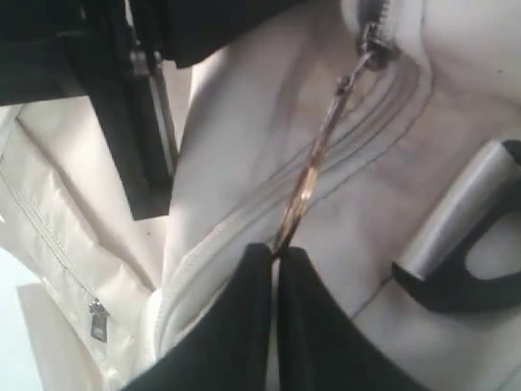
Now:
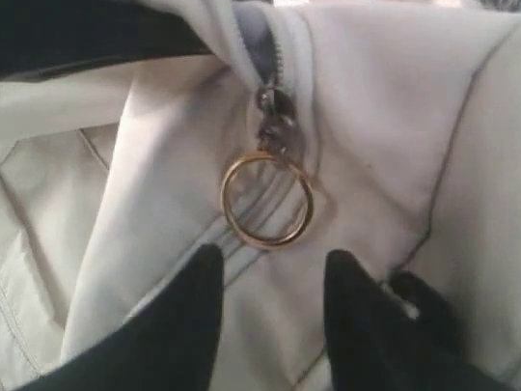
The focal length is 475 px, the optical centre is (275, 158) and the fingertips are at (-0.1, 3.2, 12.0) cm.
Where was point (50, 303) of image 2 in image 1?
[92, 230]
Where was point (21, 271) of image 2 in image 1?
[59, 206]
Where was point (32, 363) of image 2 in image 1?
[86, 289]
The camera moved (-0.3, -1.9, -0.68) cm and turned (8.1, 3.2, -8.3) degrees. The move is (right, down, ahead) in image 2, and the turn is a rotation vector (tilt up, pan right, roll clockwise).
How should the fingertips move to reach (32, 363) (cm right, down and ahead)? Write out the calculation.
In image 1: (86, 289)
Lens distortion: small
Without the rotation = (86, 289) rotated by (-8.1, -3.2, 8.3) degrees = (21, 335)
Shift in y = 335 - 363 = -28 px
Pixels from centre = 335 - 158 = 177 px
Depth = (focal length * move down - pixels from centre * move ahead) / shift = (475 * (-1.9) - 177 * (-0.68)) / (-28) = (-902.5 - (-120.36)) / (-28) = -782.14 / (-28) = 27.9 cm
Right of the camera ≈ -14.1 cm
Down from the camera ≈ 11.9 cm
Offset = (right, down, depth) - fingertips = (-14.1, 11.9, 27.9) - (-0.1, 3.2, 12.0) = (-14.0, 8.7, 15.9) cm
If I closed now, would that point be between the fingertips? no
